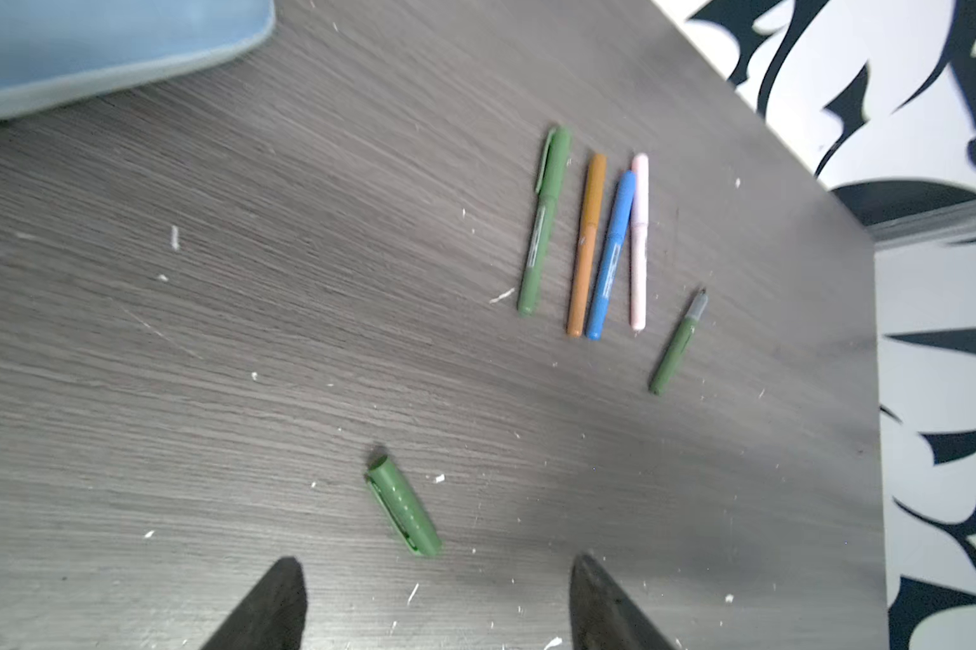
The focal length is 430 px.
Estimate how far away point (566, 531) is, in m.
0.290
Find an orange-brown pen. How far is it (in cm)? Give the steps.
Pixel: (590, 212)
Endpoints: (574, 337), (599, 154)
Size in the image = sqrt((599 - 574)^2 + (337 - 154)^2) = 185 px
True size: about 14.0 cm
Depth = focal length * true size / size in the image = 430 * 14.0 / 185 = 32.5 cm
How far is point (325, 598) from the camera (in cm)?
20.8
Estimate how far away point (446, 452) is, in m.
0.250
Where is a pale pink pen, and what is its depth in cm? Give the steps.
Pixel: (641, 157)
Endpoints: (637, 332), (640, 153)
Size in the image = sqrt((640 - 637)^2 + (332 - 153)^2) = 179 px
True size: about 14.6 cm
Depth = focal length * true size / size in the image = 430 * 14.6 / 179 = 35.1 cm
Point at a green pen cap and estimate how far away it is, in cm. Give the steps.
Pixel: (387, 482)
Endpoints: (374, 461), (434, 556)
Size in the image = sqrt((434 - 374)^2 + (556 - 461)^2) = 112 px
True size: about 6.1 cm
Depth = focal length * true size / size in the image = 430 * 6.1 / 112 = 23.4 cm
